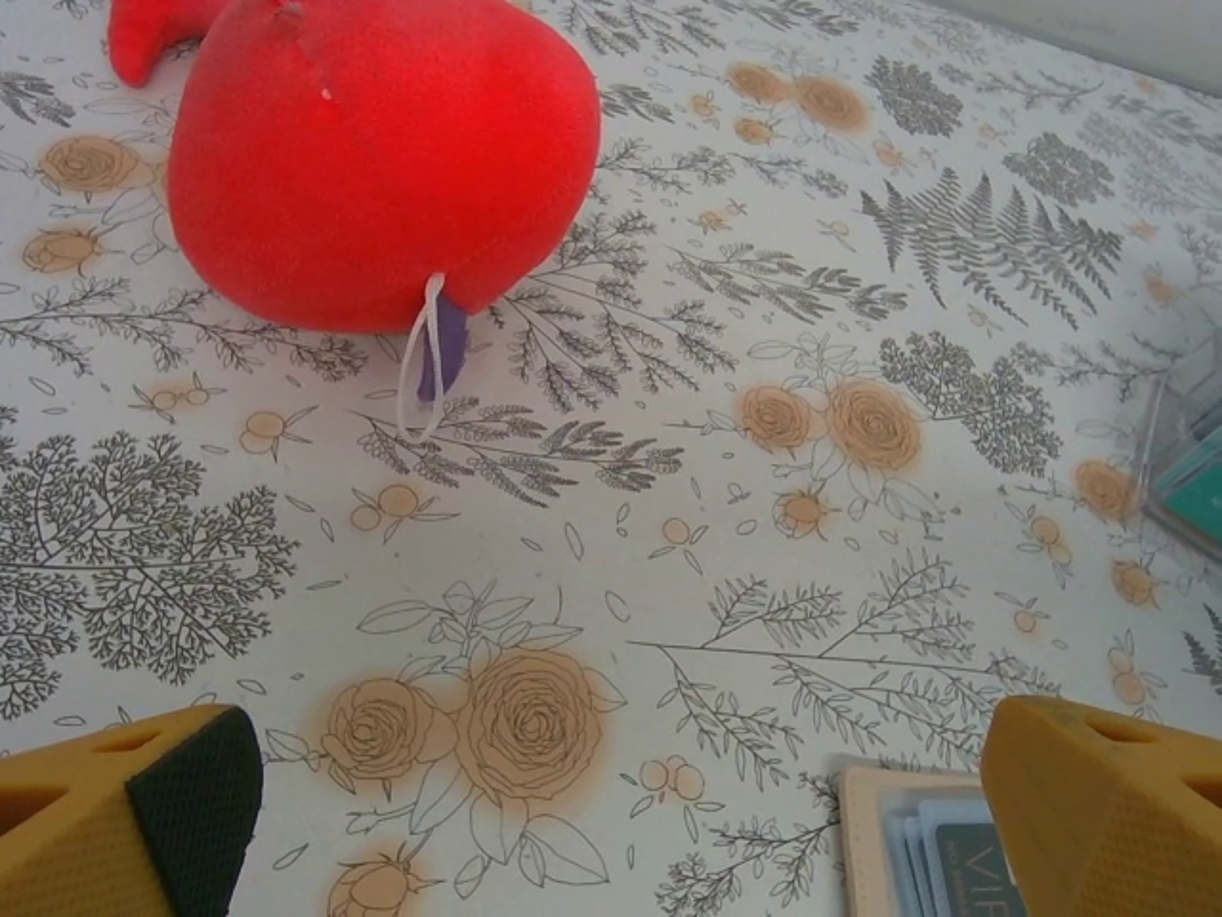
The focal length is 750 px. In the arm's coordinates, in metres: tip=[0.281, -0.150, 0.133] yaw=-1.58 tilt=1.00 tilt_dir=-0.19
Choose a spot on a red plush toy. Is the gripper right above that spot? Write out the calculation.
Red plush toy: at (371, 151)
Spot straight below the gripper: (496, 823)
Gap right in the image ≈ -0.050 m
Gap up in the image ≈ 0.138 m
Image right, in the arm's axes = (cos(yaw), sin(yaw)) = (cos(-1.58), sin(-1.58)) = (-0.009, -1.000)
Image up, in the arm's axes = (-sin(yaw), cos(yaw)) = (1.000, -0.009)
Move = gap right × image right + gap up × image up = -0.050 × (-0.009, -1.000) + 0.138 × (1.000, -0.009) = (0.138, 0.049) m
Goal = tip + move = (0.281, -0.150) + (0.138, 0.049) = (0.419, -0.101) m
Length of the move = √(0.138² + 0.049²) = 0.146 m
Lined up (within 0.02 m)? 0.146 ≥ 0.02, so no
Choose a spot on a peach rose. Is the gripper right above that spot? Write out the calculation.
Peach rose: at (527, 721)
Spot straight below the gripper: (496, 823)
Gap right in the image ≈ 0.008 m
Gap up in the image ≈ 0.027 m
Image right, in the arm's axes = (cos(yaw), sin(yaw)) = (cos(-1.58), sin(-1.58)) = (-0.009, -1.000)
Image up, in the arm's axes = (-sin(yaw), cos(yaw)) = (1.000, -0.009)
Move = gap right × image right + gap up × image up = 0.008 × (-0.009, -1.000) + 0.027 × (1.000, -0.009) = (0.027, -0.008) m
Goal = tip + move = (0.281, -0.150) + (0.027, -0.008) = (0.308, -0.158) m
Length of the move = √(0.027² + (-0.008)²) = 0.028 m
Lined up (within 0.02 m)? 0.028 ≥ 0.02, so no
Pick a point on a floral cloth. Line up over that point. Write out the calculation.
Floral cloth: at (766, 497)
Spot straight below the gripper: (496, 823)
Gap right in the image ≈ 0.088 m
Gap up in the image ≈ 0.106 m
Image right, in the arm's axes = (cos(yaw), sin(yaw)) = (cos(-1.58), sin(-1.58)) = (-0.009, -1.000)
Image up, in the arm's axes = (-sin(yaw), cos(yaw)) = (1.000, -0.009)
Move = gap right × image right + gap up × image up = 0.088 × (-0.009, -1.000) + 0.106 × (1.000, -0.009) = (0.105, -0.089) m
Goal = tip + move = (0.281, -0.150) + (0.105, -0.089) = (0.386, -0.239) m
Length of the move = √(0.105² + (-0.089)²) = 0.138 m
Lined up before the move (within 0.02 m)? 0.138 ≥ 0.02, so no
